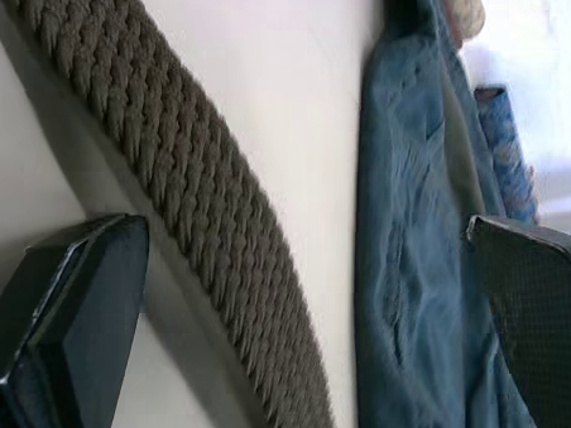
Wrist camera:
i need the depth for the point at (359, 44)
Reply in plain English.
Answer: 25.0cm.
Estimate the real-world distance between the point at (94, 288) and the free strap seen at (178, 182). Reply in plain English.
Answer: Approximately 3.2cm.
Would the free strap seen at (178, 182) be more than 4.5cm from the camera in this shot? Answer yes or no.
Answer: Yes.
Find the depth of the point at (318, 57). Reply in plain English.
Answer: Roughly 19.6cm.
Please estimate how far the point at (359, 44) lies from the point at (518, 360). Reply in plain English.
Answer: 19.8cm or so.
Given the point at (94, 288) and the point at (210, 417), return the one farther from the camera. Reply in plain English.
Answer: The point at (210, 417) is farther.
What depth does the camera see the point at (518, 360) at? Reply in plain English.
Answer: Roughly 8.4cm from the viewpoint.
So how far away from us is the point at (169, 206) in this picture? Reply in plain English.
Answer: I'd estimate 9.1cm.
